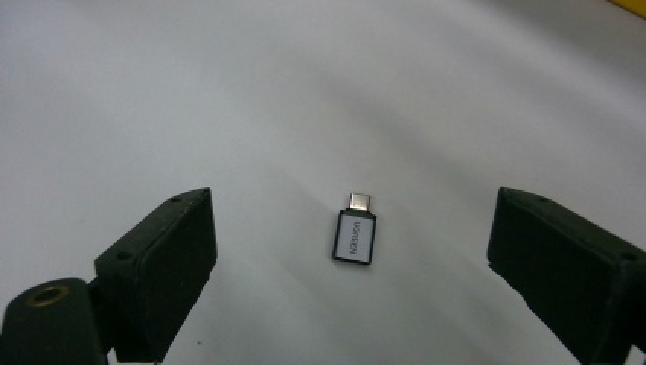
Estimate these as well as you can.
(1) Jaw opening for the small black USB adapter near 357,221?
Solution: Around 13 millimetres
(2) How long do you think the small black USB adapter near 357,221 is?
Solution: Around 26 millimetres
(3) At what distance from the camera does the small black USB adapter near 357,221 appear?
Solution: Around 126 millimetres
